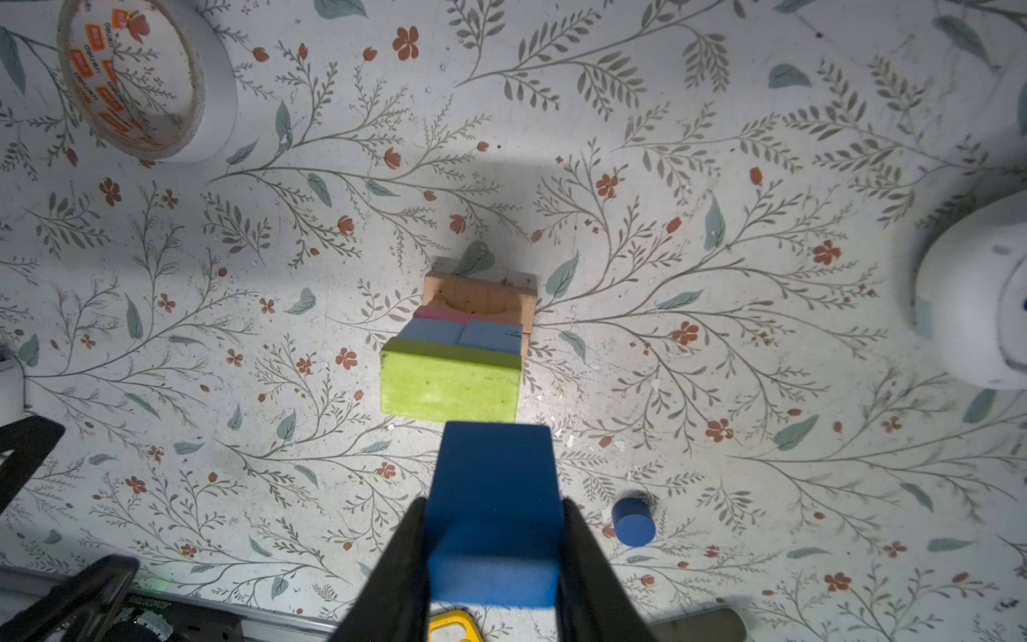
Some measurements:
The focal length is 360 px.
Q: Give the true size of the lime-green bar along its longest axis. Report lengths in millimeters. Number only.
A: 59
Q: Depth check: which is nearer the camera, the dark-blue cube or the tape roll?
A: dark-blue cube
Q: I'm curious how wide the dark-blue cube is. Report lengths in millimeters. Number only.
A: 30
